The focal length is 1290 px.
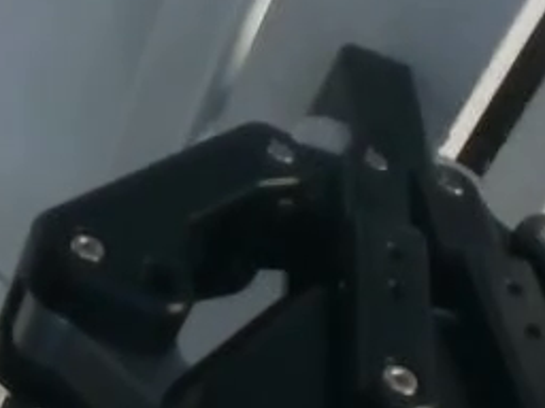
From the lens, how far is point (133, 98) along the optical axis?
0.34 meters

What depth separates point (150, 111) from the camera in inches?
13.28

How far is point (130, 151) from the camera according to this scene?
13.77 inches

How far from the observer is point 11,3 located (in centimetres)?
36.8

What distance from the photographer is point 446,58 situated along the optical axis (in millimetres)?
266
